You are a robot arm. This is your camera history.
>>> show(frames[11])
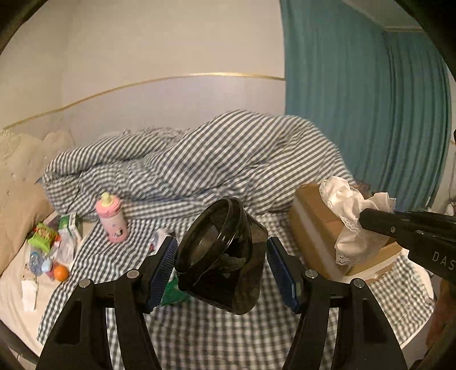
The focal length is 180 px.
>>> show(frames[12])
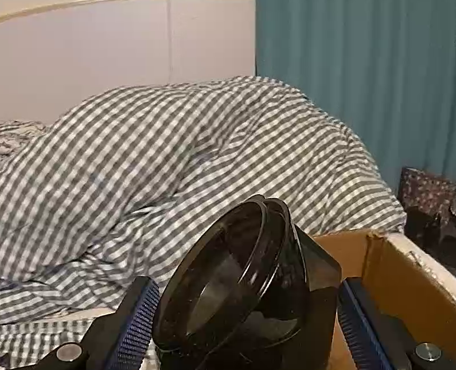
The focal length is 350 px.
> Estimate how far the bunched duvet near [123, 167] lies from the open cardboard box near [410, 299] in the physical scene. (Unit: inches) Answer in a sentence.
A straight line from the open cardboard box near [410, 299] to the bunched duvet near [123, 167] would be 17 inches long.
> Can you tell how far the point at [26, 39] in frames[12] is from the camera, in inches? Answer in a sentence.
From where the picture was taken, the point at [26, 39] in frames[12] is about 43 inches away.
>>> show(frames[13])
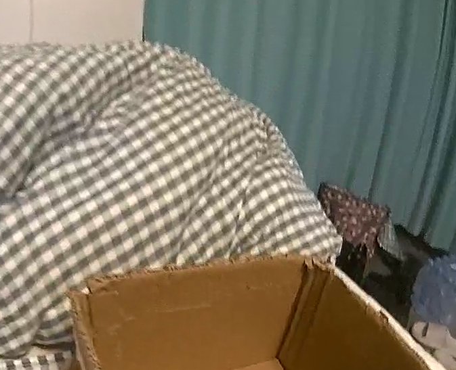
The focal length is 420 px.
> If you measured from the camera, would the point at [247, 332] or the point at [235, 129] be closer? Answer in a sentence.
Between the point at [247, 332] and the point at [235, 129], the one more in the foreground is the point at [247, 332].
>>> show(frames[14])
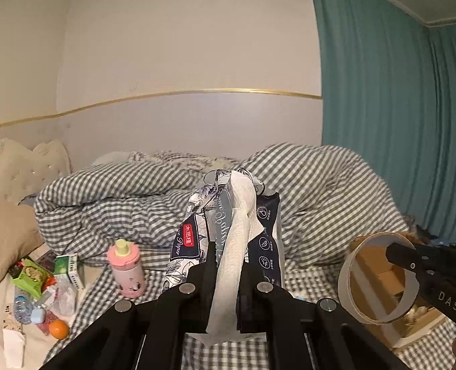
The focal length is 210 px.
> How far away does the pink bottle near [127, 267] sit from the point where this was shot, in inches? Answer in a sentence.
Measured from the camera, the pink bottle near [127, 267] is 16 inches away.
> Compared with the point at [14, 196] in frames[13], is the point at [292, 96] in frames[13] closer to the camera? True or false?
False
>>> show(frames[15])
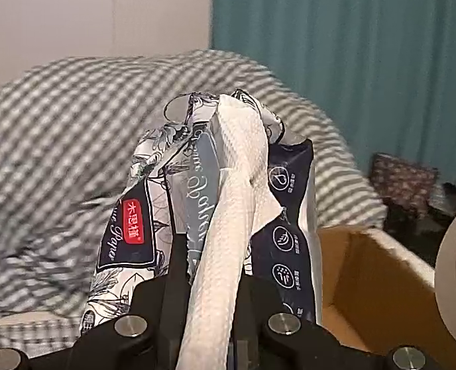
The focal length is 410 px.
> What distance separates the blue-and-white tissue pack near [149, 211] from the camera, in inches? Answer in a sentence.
The distance from the camera to the blue-and-white tissue pack near [149, 211] is 6 inches.
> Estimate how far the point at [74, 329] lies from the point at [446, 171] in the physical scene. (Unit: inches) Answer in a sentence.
Taking depth into account, the point at [446, 171] and the point at [74, 329] are 89 inches apart.
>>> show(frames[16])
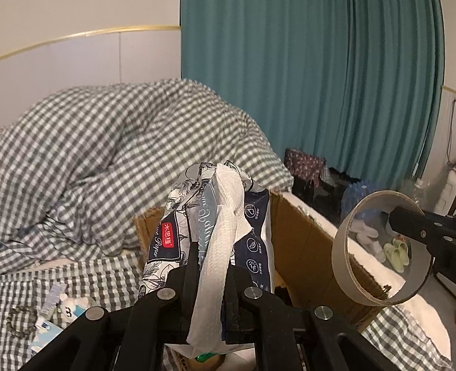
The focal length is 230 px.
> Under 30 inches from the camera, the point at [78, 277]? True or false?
True
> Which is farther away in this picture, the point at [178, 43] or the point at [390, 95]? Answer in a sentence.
Between the point at [178, 43] and the point at [390, 95], the greater distance from the camera belongs to the point at [390, 95].
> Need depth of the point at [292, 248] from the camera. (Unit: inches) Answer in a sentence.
Looking through the camera, the point at [292, 248] is about 14 inches away.
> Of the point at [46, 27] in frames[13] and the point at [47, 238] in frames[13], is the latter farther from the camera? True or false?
False
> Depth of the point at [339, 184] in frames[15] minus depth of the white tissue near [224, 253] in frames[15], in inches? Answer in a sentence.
Relative to the white tissue near [224, 253] in frames[15], the point at [339, 184] in frames[15] is further back by 21 inches.
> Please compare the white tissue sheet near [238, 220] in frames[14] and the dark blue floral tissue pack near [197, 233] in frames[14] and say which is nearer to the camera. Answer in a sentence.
Of the white tissue sheet near [238, 220] in frames[14] and the dark blue floral tissue pack near [197, 233] in frames[14], the shallower in depth is the white tissue sheet.
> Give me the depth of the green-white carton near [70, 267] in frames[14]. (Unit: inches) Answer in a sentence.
The distance between the lens and the green-white carton near [70, 267] in frames[14] is 16 inches.
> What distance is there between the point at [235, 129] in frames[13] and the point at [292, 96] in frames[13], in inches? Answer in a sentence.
The straight-line distance between the point at [235, 129] in frames[13] and the point at [292, 96] in frames[13] is 47 inches.
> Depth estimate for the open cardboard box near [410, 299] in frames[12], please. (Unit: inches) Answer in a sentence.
The open cardboard box near [410, 299] in frames[12] appears at a camera distance of 15 inches.
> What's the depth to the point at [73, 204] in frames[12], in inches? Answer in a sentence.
Seen from the camera, the point at [73, 204] in frames[12] lies at a depth of 19 inches.
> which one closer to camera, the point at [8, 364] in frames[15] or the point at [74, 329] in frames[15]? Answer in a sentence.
Out of the point at [8, 364] in frames[15] and the point at [74, 329] in frames[15], closest to the camera is the point at [8, 364] in frames[15].
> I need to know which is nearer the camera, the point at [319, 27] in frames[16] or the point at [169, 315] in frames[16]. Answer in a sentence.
Of the point at [319, 27] in frames[16] and the point at [169, 315] in frames[16], nearest the camera position is the point at [169, 315] in frames[16].
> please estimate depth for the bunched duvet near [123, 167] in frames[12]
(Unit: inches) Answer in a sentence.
The range from the camera to the bunched duvet near [123, 167] in frames[12] is 20 inches.
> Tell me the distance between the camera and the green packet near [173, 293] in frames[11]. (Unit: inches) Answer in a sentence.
Looking through the camera, the green packet near [173, 293] in frames[11] is about 12 inches away.
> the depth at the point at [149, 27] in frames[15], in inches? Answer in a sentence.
The distance between the lens and the point at [149, 27] in frames[15] is 49 inches.
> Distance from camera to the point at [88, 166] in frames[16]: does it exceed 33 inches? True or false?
False
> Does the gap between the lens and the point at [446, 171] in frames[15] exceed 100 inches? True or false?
False
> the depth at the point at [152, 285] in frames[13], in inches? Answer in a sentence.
The point at [152, 285] in frames[13] lies at roughly 13 inches from the camera.
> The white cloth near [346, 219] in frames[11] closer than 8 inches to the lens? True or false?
True
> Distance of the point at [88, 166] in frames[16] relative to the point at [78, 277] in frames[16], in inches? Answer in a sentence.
The distance separating the point at [78, 277] in frames[16] and the point at [88, 166] in frames[16] is roughly 9 inches.
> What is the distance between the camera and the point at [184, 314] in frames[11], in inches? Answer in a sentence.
The point at [184, 314] in frames[11] has a depth from the camera of 11 inches.
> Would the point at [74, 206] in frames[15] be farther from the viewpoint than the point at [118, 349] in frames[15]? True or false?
True
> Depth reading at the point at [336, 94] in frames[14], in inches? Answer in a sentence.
The camera is separated from the point at [336, 94] in frames[14] by 50 inches.
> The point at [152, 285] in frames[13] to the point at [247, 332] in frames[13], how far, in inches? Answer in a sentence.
The distance of the point at [152, 285] in frames[13] from the point at [247, 332] in frames[13] is about 5 inches.
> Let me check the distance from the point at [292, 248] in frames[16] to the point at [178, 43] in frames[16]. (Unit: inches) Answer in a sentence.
The estimated distance from the point at [178, 43] in frames[16] to the point at [292, 248] in frames[16] is 46 inches.
